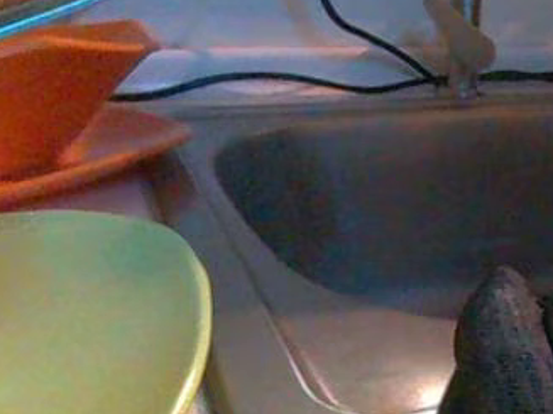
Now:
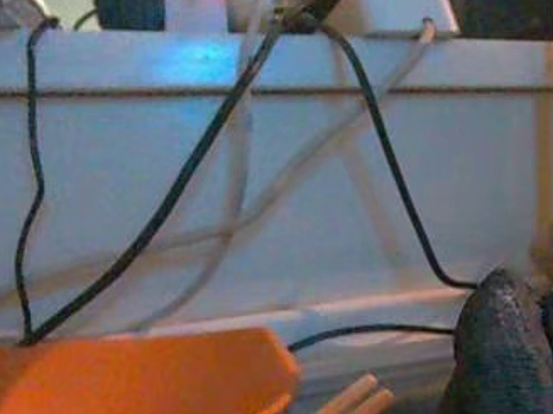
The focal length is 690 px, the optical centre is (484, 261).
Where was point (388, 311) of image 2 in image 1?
[286, 60]
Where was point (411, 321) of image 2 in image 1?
[314, 74]
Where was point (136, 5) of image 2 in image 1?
out of view
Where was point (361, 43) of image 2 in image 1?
out of view
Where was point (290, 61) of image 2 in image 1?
out of view
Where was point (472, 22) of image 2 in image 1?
out of view
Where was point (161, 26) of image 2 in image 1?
out of view
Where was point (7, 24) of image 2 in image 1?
out of view
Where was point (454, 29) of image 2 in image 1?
out of view
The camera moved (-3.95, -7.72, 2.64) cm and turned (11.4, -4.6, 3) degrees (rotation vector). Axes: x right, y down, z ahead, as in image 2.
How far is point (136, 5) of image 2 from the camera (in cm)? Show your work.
Match in image 1: out of view, so can't triangulate
Depth by eye ≈ 43.0 cm
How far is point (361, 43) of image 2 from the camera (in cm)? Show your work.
Match in image 1: out of view, so can't triangulate
Depth by eye ≈ 46.7 cm
